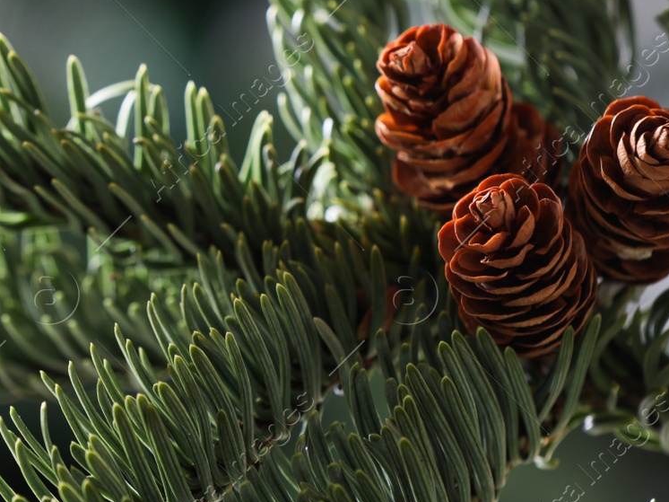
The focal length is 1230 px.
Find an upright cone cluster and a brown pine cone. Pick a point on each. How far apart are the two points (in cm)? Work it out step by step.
Upright cone cluster: at (517, 197), depth ≈ 12.3 cm
Brown pine cone: at (642, 189), depth ≈ 12.4 cm
Difference across the image ≈ 1.3 cm
Depth difference = 12.4 - 12.3 = 0.1 cm
Straight-line distance = sqrt(difference across the image^2 + depth difference^2) = sqrt(1.3^2 + 0.1^2) = 1.3 cm
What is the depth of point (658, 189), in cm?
12.4
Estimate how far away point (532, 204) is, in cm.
12.2
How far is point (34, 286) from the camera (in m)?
0.161
